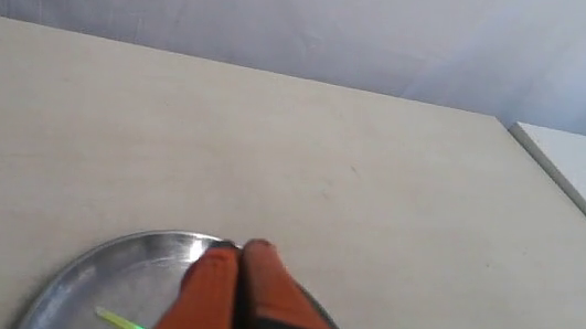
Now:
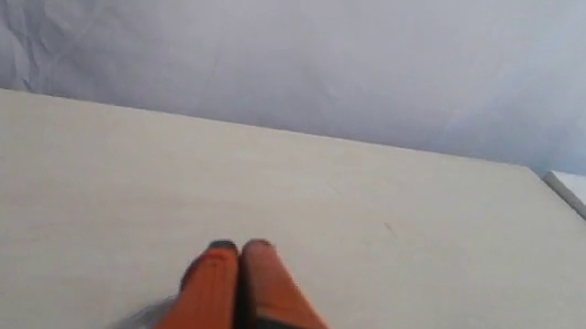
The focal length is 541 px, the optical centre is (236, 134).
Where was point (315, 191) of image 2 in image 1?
[282, 134]
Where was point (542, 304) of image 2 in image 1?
[496, 255]
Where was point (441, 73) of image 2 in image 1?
[422, 19]
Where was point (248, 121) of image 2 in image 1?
[220, 58]
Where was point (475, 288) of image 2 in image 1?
[432, 238]
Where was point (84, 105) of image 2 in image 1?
[42, 30]
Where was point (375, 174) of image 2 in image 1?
[345, 120]
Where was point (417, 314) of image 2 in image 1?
[373, 261]
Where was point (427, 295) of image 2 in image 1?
[385, 243]
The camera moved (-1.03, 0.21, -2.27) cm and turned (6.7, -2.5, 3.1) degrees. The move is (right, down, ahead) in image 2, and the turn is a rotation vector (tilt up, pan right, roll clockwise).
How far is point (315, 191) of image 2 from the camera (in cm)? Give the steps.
Match in image 1: (282, 134)
Lens distortion: small
Corrected for the turn = (282, 134) rotated by (-6.7, 2.5, -3.1) degrees = (308, 195)
Shift in x = 308 - 315 = -7 px, too small to triangulate
Depth: about 63.8 cm
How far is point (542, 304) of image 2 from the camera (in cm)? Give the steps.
Match in image 1: (496, 255)
Lens distortion: small
Corrected for the turn = (496, 255) rotated by (-6.7, 2.5, -3.1) degrees = (543, 311)
Shift in y = 311 - 304 = 7 px, too small to triangulate
Depth: about 60.4 cm
